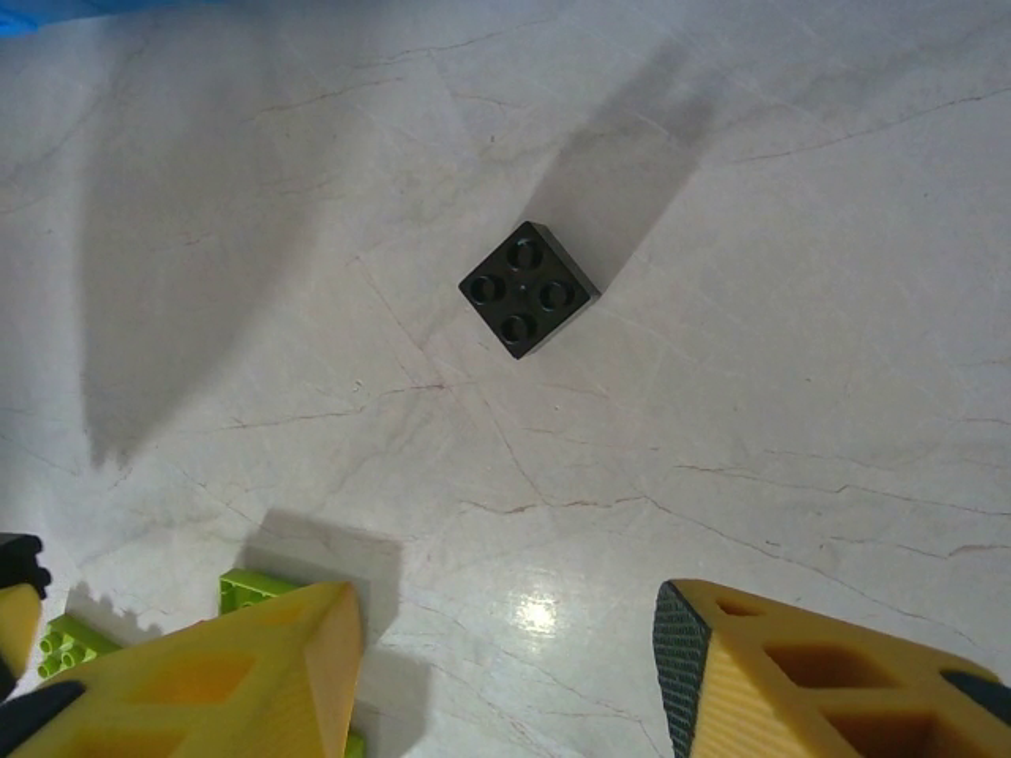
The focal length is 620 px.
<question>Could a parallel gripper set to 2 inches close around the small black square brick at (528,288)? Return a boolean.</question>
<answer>true</answer>
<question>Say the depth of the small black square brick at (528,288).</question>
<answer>approximately 7.6 inches</answer>
